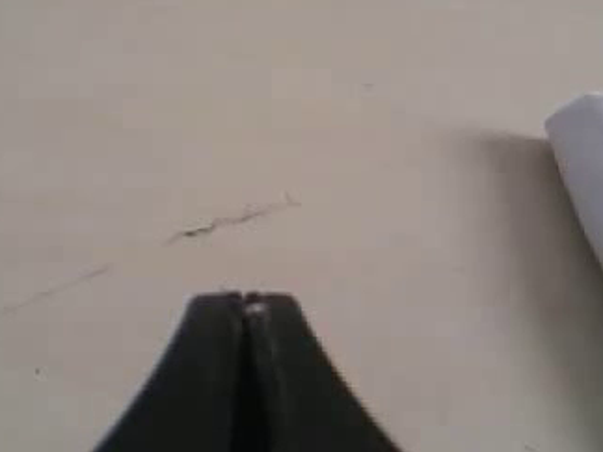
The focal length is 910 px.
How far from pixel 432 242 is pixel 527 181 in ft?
0.234

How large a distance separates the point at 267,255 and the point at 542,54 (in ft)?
0.809

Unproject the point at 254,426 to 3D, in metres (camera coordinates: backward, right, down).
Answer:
(-0.099, -0.005, 0.021)

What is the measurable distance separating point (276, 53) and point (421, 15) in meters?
0.107

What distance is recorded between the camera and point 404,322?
36.3 centimetres

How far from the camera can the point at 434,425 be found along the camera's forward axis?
33.0cm

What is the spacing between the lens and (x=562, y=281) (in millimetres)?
393

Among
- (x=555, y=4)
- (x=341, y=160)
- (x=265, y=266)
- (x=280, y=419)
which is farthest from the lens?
(x=555, y=4)

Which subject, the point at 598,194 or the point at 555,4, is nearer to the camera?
the point at 598,194

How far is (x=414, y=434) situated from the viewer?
0.326 metres

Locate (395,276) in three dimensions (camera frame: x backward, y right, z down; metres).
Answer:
(-0.381, 0.038, 0.020)

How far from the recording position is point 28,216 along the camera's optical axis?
377 millimetres

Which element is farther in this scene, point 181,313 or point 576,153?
point 576,153

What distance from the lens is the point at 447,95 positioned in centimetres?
48.9

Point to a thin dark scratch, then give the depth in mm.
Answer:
[241,218], 394 mm

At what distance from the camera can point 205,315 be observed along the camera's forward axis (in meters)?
0.108

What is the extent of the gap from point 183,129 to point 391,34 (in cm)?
16.1

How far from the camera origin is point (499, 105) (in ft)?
1.604
